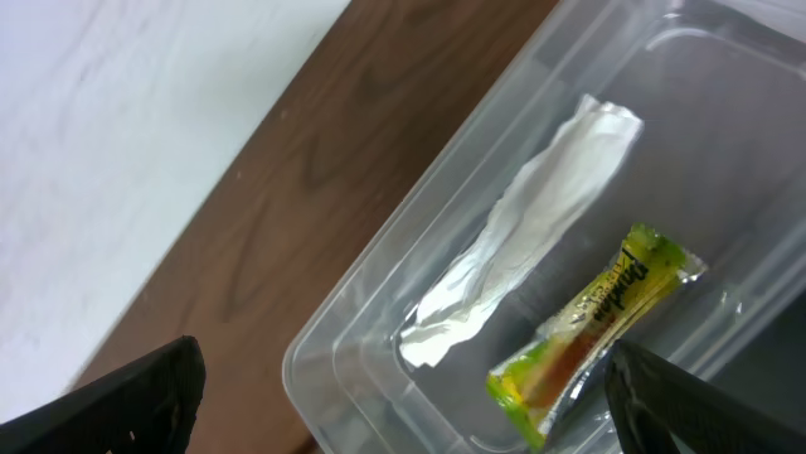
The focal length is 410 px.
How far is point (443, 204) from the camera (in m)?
0.225
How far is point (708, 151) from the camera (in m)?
0.228
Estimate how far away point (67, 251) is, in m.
0.349
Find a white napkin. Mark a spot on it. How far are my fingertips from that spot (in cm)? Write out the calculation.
Where the fingertips would meet: pixel (398, 375), depth ~ 9.5 cm
White napkin: pixel (561, 180), depth ~ 24.6 cm
Ahead = object depth - fingertip depth = 24.6 - 9.5 = 15.1 cm
Right of the fingertips ~ 9.8 cm
Down from the fingertips ~ -6.1 cm
Total distance = sqrt(ahead**2 + right**2 + down**2) = sqrt(15.1**2 + 9.8**2 + (-6.1)**2) = 19.0 cm
